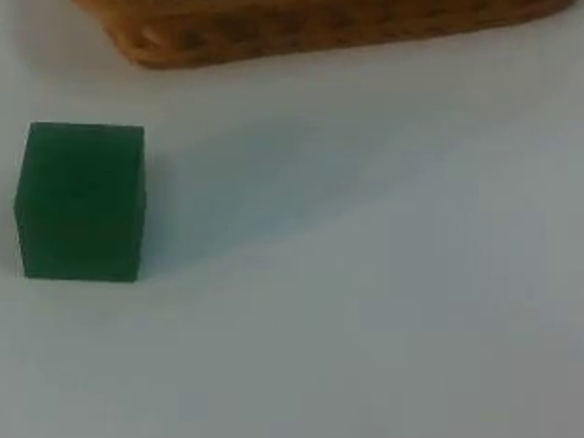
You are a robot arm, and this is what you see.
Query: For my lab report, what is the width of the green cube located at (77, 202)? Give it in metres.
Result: 0.055 metres
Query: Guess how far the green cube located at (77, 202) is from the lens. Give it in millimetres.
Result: 466 millimetres
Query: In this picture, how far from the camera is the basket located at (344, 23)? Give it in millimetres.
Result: 571 millimetres
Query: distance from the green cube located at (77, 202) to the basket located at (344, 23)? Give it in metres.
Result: 0.189 metres
